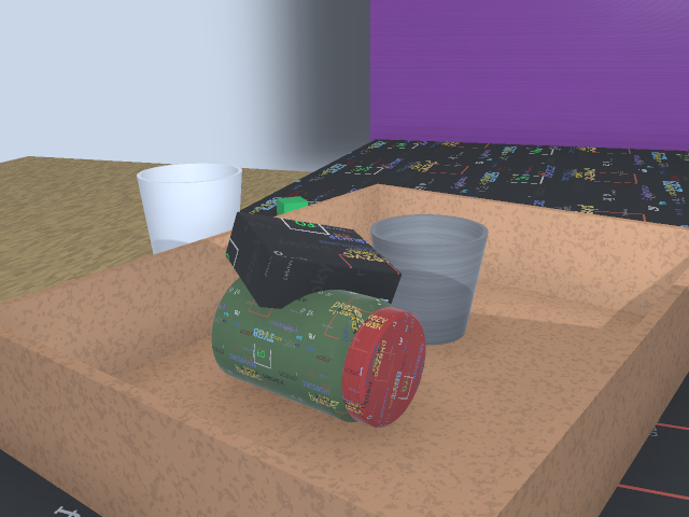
Tell which is farther away: the cup at [434, 269] or the jar at [324, 351].
Answer: The cup.
how far is the box at [305, 261] from the cup at [434, 269] in real life
Use inches.
Answer: 5 inches.
Estimate depth: the box at [305, 261]. Use inches.
Answer: 15 inches.
Do you think point [451, 338] or point [68, 309] is closer to the camera?
Answer: Point [68, 309].
In terms of depth, which comes first from the camera: point [115, 379] or point [425, 390]?
Answer: Point [115, 379].
